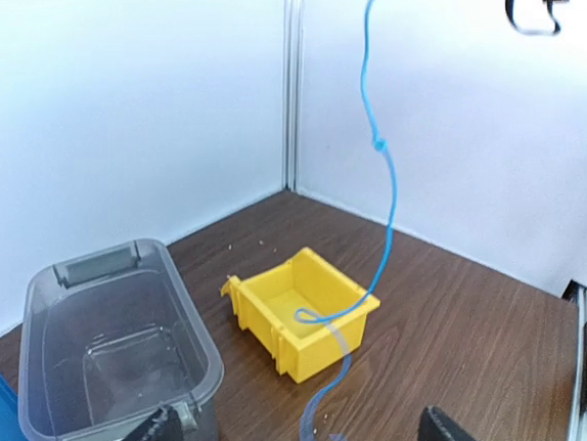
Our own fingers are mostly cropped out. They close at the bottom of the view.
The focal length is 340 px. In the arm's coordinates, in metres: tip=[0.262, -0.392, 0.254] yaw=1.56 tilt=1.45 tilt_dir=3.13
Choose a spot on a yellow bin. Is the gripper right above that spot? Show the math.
Yellow bin: pixel (315, 354)
Going straight down, the gripper lands: below the picture
Error right in the picture ≈ 0.022 m
Error up in the picture ≈ 0.201 m
Picture right, in the arm's axes = (cos(yaw), sin(yaw)) = (cos(1.56), sin(1.56)) = (0.011, 1.000)
Picture up, in the arm's axes = (-sin(yaw), cos(yaw)) = (-1.000, 0.011)
Move = error right × picture right + error up × picture up = 0.022 × (0.011, 1.000) + 0.201 × (-1.000, 0.011) = (-0.201, 0.024) m
Goal = tip + move = (0.262, -0.392) + (-0.201, 0.024) = (0.061, -0.368) m
Length of the move = √((-0.201)² + 0.024²) = 0.202 m
Lined up (within 0.02 m)? 0.202 ≥ 0.02, so no
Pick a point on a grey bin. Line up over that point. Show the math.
Grey bin: pixel (118, 346)
Going straight down, the gripper lands: below the picture
Error right in the picture ≈ -0.236 m
Error up in the picture ≈ 0.225 m
Picture right, in the arm's axes = (cos(yaw), sin(yaw)) = (cos(1.56), sin(1.56)) = (0.011, 1.000)
Picture up, in the arm's axes = (-sin(yaw), cos(yaw)) = (-1.000, 0.011)
Move = error right × picture right + error up × picture up = -0.236 × (0.011, 1.000) + 0.225 × (-1.000, 0.011) = (-0.228, -0.234) m
Goal = tip + move = (0.262, -0.392) + (-0.228, -0.234) = (0.034, -0.626) m
Length of the move = √((-0.228)² + (-0.234)²) = 0.327 m
Lined up already (within 0.02 m)? 0.327 ≥ 0.02, so no
